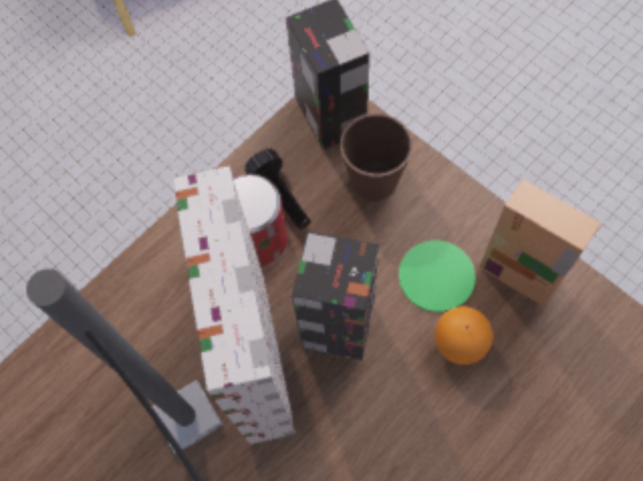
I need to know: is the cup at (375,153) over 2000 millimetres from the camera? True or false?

false

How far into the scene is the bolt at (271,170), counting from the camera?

975 millimetres

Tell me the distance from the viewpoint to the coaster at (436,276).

937 millimetres

